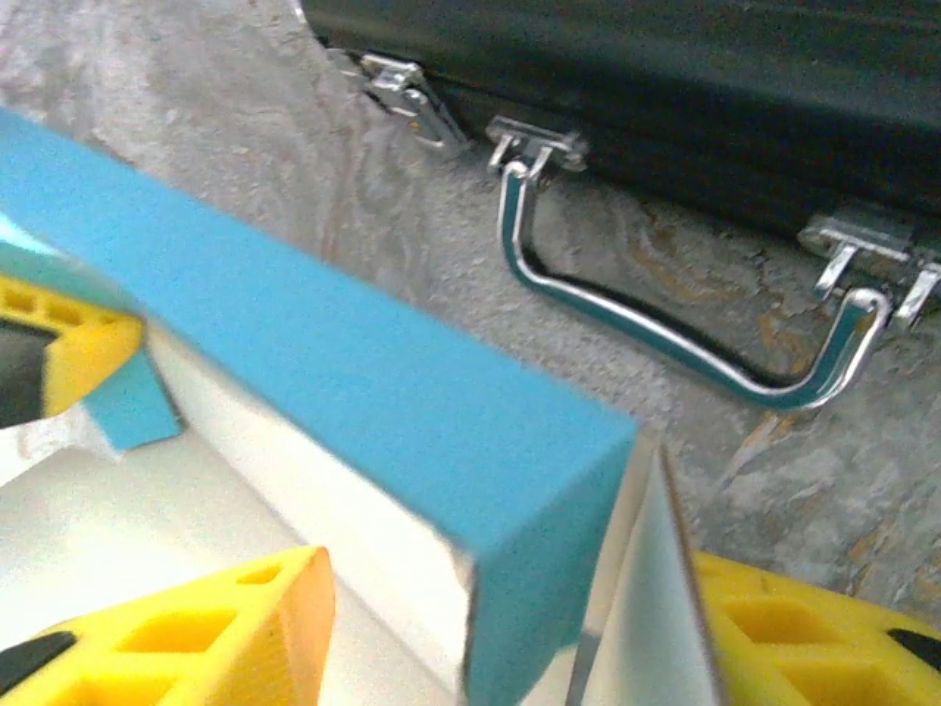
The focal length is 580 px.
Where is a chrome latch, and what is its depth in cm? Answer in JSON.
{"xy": [397, 84], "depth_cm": 17.8}
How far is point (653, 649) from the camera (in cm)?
7.9
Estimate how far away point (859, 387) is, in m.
0.14
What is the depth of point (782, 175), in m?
0.12
